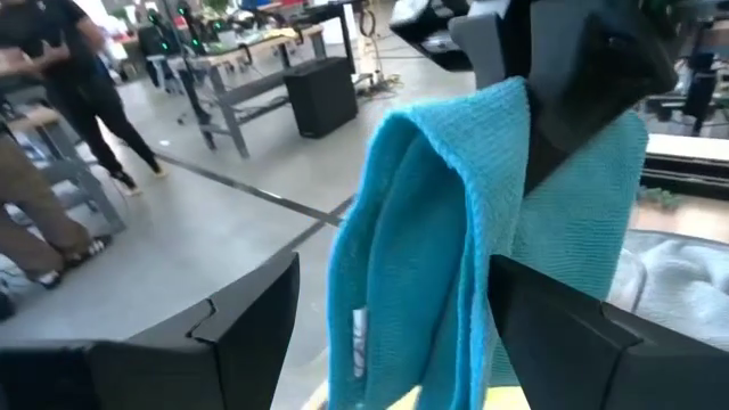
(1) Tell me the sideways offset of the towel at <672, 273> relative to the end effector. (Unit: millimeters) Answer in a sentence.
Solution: I need to move sideways to line up with the towel at <672, 273>, and the move is 285mm to the right.
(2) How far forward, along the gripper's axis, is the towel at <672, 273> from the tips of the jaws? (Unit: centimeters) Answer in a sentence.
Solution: The fingertips would come level with the towel at <672, 273> after a forward move of 21.5cm.
